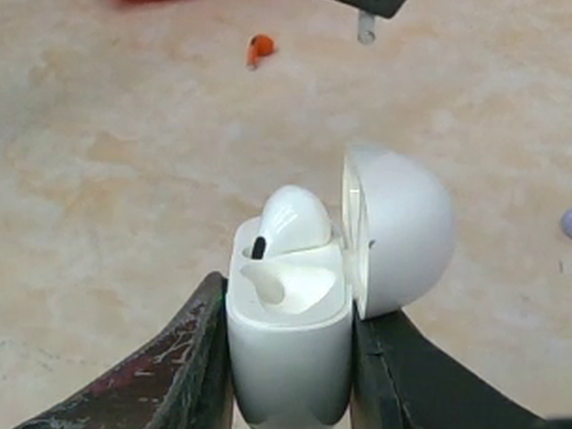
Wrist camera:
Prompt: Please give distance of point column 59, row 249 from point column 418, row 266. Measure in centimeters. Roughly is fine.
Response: Approximately 33 cm.

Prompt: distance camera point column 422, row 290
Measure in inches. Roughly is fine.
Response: Approximately 5 in.

